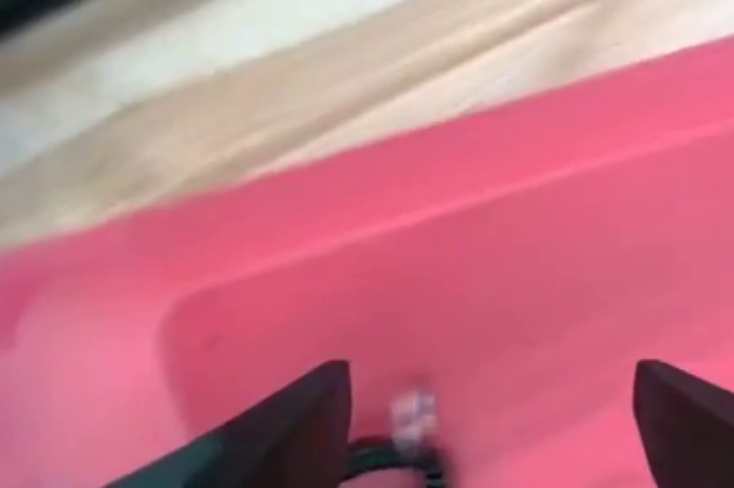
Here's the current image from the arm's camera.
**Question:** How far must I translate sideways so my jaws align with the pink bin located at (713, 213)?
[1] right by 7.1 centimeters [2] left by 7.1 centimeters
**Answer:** 1

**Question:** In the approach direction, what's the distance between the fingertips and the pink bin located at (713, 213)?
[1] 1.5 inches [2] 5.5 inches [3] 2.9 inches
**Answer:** 3

